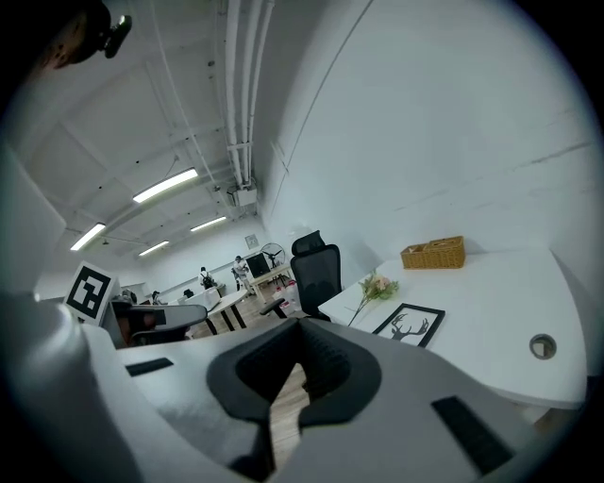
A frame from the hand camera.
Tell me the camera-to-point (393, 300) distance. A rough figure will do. 0.47 m
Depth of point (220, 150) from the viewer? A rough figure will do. 2.48 m
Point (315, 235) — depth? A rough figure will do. 1.19 m
